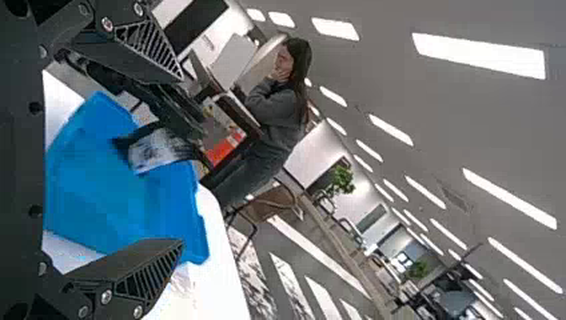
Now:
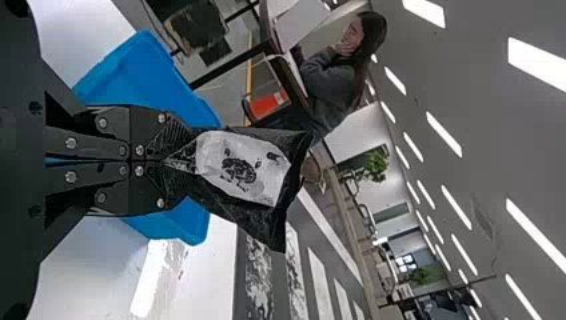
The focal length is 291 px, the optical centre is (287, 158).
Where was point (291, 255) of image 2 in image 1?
[291, 288]
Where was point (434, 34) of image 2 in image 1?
[352, 47]
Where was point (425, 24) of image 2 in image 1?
[342, 41]
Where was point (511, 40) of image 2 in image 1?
[415, 35]
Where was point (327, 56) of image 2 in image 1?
[266, 86]
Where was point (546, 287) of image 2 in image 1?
[524, 236]
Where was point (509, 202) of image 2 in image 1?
[466, 171]
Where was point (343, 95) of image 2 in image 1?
[292, 116]
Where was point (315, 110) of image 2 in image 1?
[271, 136]
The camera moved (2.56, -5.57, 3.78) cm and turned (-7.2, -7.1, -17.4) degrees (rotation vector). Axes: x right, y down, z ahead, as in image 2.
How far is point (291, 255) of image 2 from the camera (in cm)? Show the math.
Same point in image 1: (291, 288)
Lens distortion: small
Without the rotation = (291, 288) rotated by (7.2, 7.1, 17.4) degrees = (294, 248)
Disparity in y = 248 - 255 = -7 px, too small to triangulate
Depth ≈ 305.3 cm
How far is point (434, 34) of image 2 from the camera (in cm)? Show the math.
Same point in image 1: (352, 47)
Lens distortion: small
Without the rotation = (352, 47) rotated by (7.2, 7.1, 17.4) degrees = (435, 31)
Disparity in y = 31 - 34 = -3 px, too small to triangulate
Depth ≈ 405.9 cm
